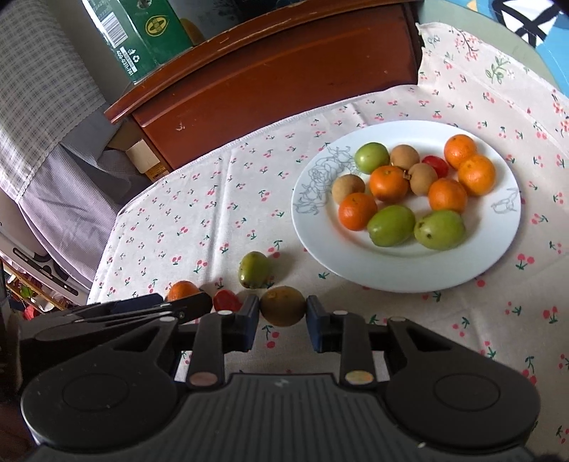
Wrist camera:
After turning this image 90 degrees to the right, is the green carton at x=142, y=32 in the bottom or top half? top
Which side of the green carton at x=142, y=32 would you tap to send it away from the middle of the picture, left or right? right
